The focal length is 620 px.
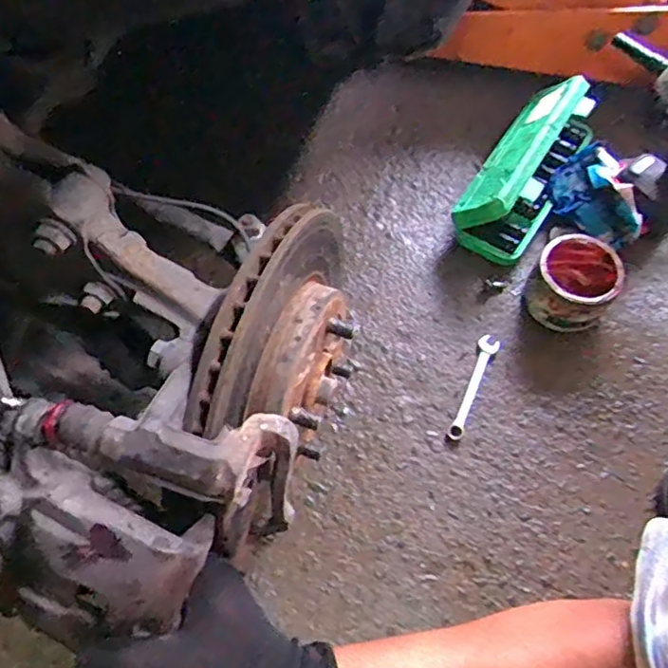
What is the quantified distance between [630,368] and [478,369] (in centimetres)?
19.5

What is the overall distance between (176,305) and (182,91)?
0.415 metres

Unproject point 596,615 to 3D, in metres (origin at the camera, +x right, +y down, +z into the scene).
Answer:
(0.164, 0.175, 0.387)

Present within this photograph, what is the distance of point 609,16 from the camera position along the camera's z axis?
89.1 cm

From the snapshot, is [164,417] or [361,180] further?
[361,180]

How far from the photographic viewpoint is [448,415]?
2.498ft

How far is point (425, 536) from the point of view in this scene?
700 millimetres

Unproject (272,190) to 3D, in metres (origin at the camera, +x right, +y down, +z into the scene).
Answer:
(-0.075, -0.176, 0.760)

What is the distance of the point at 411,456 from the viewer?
0.742m

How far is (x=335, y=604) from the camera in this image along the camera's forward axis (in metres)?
0.670

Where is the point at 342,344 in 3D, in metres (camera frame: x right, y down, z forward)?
(0.010, 0.014, 0.797)

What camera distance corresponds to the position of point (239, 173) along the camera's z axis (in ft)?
2.471

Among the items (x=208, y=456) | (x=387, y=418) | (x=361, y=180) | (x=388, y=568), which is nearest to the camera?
(x=208, y=456)

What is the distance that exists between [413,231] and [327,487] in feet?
1.253

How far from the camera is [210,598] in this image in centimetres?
35.7

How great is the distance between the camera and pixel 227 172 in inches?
29.71

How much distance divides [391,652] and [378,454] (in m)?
0.367

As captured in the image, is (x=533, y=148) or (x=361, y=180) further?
(x=361, y=180)

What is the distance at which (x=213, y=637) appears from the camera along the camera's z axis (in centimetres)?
34.9

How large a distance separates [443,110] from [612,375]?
46.8 centimetres

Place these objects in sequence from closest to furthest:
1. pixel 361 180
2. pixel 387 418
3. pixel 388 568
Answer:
pixel 388 568, pixel 387 418, pixel 361 180

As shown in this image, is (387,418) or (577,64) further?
(577,64)

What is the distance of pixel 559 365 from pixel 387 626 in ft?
1.245
